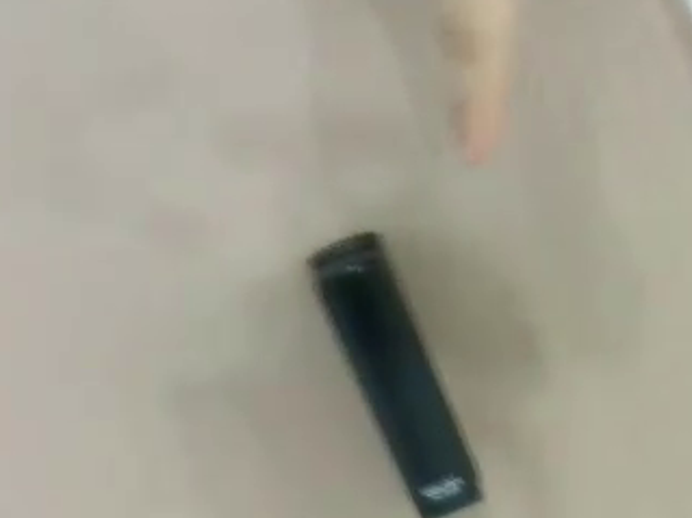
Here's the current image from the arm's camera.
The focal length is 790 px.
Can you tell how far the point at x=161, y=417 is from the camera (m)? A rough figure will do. Looks like 0.34 m.
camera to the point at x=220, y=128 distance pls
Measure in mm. 337 mm from the camera.
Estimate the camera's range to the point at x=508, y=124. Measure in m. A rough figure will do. 0.33 m from the camera.
